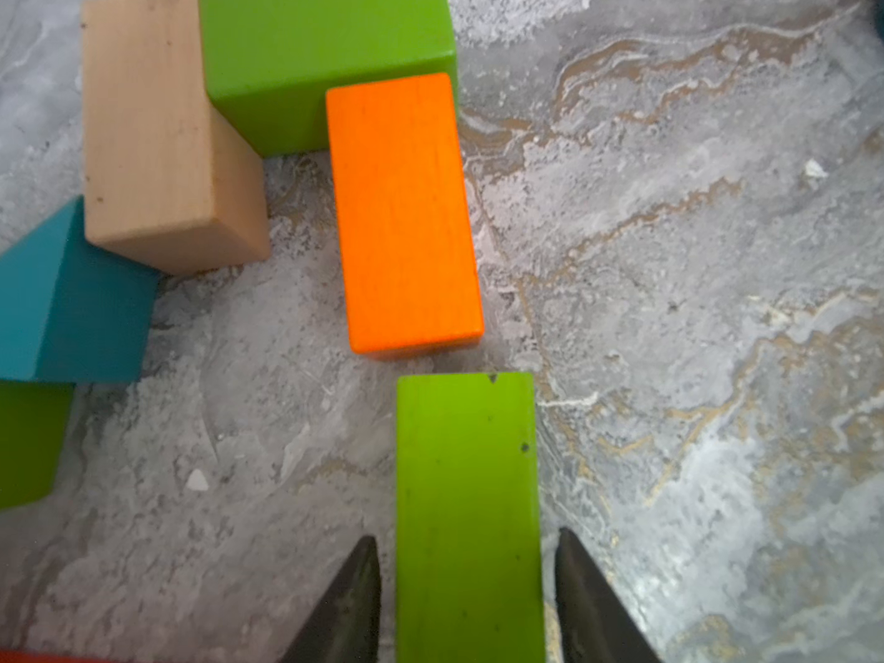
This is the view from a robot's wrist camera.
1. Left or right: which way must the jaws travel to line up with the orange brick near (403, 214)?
left
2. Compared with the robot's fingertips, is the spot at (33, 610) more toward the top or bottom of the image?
bottom
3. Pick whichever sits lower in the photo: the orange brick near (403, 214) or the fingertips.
the fingertips
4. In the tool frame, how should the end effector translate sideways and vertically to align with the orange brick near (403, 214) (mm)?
14 millimeters left, 64 millimeters up
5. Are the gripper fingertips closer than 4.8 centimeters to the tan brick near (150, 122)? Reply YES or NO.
NO
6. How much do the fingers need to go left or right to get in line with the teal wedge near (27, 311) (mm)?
95 millimeters left
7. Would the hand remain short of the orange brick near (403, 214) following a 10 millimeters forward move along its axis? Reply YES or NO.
YES
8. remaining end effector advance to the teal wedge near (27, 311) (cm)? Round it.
2 centimeters
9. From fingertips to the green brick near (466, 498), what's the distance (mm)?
17 millimeters
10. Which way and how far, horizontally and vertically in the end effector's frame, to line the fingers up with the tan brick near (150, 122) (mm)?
72 millimeters left, 81 millimeters up
